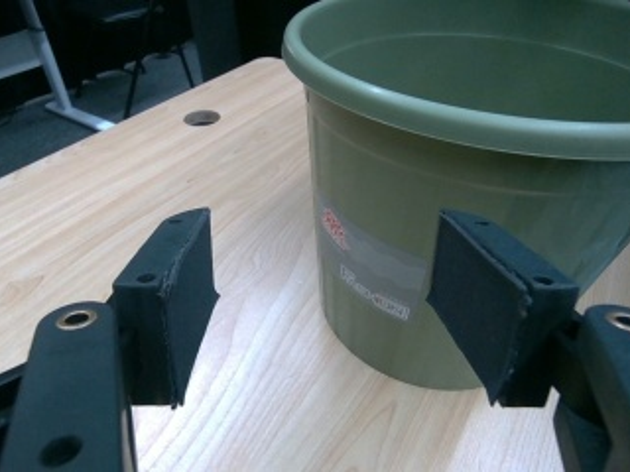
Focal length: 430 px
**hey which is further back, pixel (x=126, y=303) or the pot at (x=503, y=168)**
The pot at (x=503, y=168)

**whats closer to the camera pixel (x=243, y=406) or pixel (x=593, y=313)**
Pixel (x=593, y=313)

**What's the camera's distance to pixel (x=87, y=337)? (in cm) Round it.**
Approximately 6 centimetres

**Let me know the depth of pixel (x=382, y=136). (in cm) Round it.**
Approximately 17 centimetres

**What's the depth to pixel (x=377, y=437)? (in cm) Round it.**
Approximately 26 centimetres

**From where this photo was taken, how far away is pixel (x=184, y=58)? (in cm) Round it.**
Approximately 226 centimetres

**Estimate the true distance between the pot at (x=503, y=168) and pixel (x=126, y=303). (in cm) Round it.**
Approximately 14 centimetres

